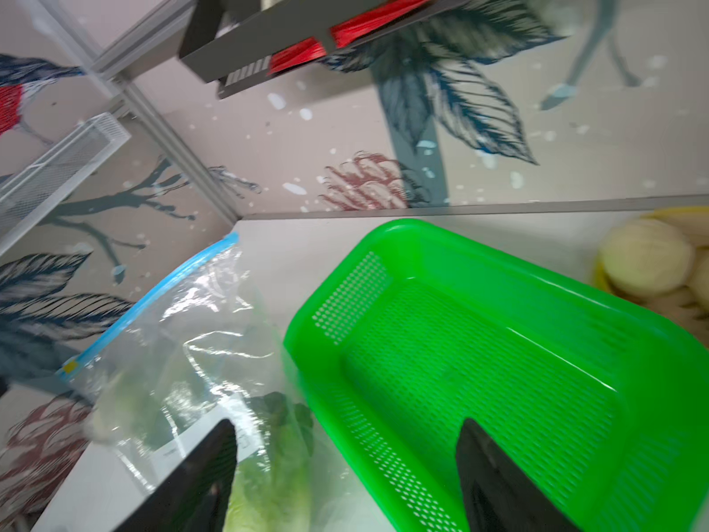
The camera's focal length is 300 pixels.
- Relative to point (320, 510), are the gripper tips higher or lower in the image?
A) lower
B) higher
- B
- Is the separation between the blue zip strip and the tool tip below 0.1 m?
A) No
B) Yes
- A
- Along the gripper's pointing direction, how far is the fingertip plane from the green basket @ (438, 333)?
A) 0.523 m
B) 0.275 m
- B
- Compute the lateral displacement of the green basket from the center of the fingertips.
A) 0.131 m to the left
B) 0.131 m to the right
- B
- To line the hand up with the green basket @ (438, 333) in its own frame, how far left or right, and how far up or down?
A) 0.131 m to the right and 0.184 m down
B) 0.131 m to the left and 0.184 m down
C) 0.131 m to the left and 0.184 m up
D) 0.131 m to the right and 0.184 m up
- A
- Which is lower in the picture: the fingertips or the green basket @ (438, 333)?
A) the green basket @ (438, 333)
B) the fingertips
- B
